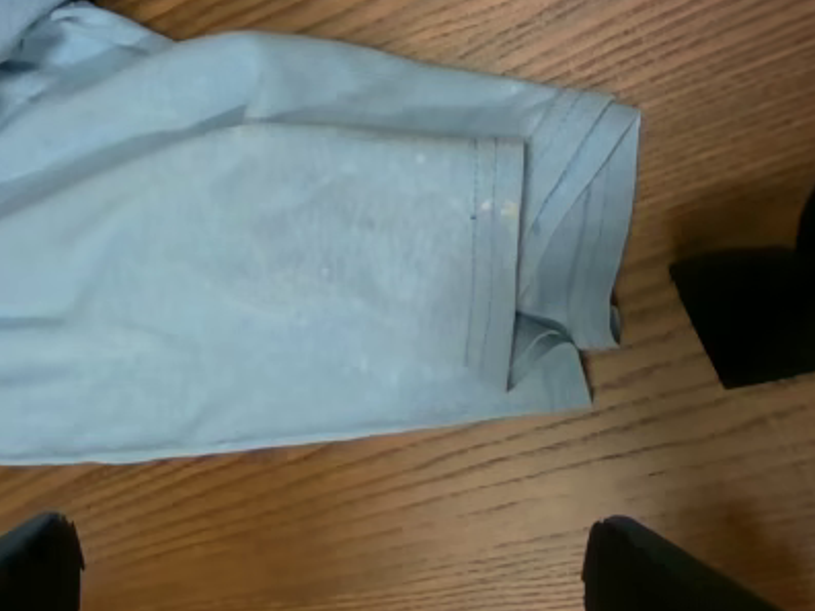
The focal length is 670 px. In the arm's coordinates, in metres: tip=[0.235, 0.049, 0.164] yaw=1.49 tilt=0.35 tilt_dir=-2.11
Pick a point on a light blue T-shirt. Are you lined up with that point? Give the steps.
Light blue T-shirt: at (74, 238)
Spot straight below the gripper: (476, 281)
Gap right in the picture ≈ -0.186 m
Gap up in the picture ≈ 0.005 m
Picture right, in the arm's axes = (cos(yaw), sin(yaw)) = (cos(1.49), sin(1.49)) = (0.081, 0.997)
Picture up, in the arm's axes = (-sin(yaw), cos(yaw)) = (-0.997, 0.081)
Move = gap right × picture right + gap up × picture up = -0.186 × (0.081, 0.997) + 0.005 × (-0.997, 0.081) = (-0.020, -0.185) m
Goal = tip + move = (0.235, 0.049) + (-0.020, -0.185) = (0.215, -0.136) m
Length of the move = √((-0.020)² + (-0.185)²) = 0.186 m
Lined up (within 0.02 m)? 0.186 ≥ 0.02, so no
